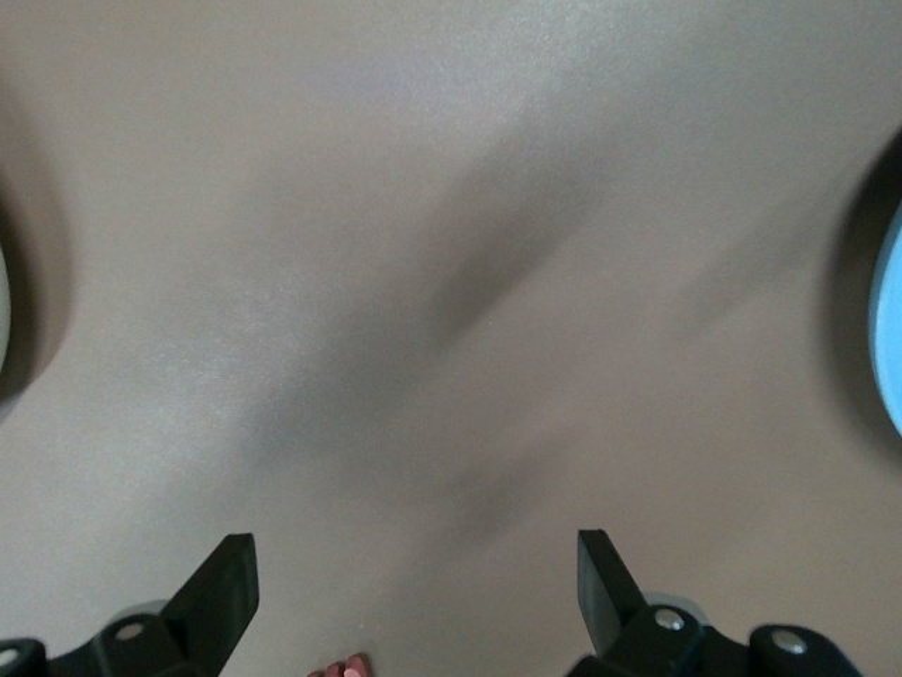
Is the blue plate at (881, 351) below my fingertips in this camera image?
no
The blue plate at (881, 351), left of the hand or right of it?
right
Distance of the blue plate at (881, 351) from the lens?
193 millimetres
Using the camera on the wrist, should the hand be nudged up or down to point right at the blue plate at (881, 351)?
up
